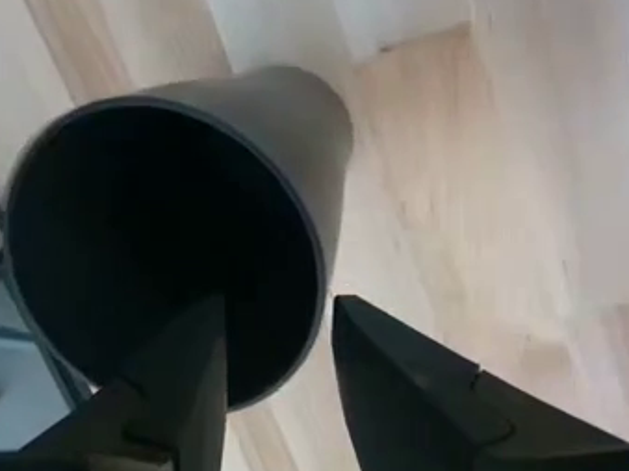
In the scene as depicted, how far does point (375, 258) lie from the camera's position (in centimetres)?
26.3

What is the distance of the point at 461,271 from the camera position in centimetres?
25.8

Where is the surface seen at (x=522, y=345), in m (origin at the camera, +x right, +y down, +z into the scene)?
(0.085, 0.046, 0.265)

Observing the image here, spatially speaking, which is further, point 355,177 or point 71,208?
point 355,177

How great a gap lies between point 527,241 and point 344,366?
0.16 metres

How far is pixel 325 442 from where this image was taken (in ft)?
1.00

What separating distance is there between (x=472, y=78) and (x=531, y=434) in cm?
18.4

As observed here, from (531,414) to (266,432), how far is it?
256 mm

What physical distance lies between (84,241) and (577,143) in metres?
0.18

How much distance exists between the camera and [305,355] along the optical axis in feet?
0.42

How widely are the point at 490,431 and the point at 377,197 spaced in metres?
0.19

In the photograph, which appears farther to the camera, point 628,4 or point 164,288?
point 628,4

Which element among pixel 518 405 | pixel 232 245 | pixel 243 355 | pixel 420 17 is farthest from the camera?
pixel 420 17

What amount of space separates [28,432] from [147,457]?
166.3 cm

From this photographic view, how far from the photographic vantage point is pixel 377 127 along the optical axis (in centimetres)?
24.2

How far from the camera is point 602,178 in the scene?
0.770ft

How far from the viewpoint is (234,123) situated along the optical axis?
0.376 feet

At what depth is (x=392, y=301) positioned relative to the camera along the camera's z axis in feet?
0.88

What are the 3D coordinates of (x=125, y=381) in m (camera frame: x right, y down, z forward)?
(-0.023, 0.017, 0.070)

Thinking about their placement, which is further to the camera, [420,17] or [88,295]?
[420,17]

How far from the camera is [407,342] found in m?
0.09

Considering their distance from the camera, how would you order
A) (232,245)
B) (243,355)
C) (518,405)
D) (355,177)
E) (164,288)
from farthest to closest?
(355,177), (232,245), (164,288), (243,355), (518,405)

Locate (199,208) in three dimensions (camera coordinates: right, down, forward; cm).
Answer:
(-4.0, -0.9, 20.3)
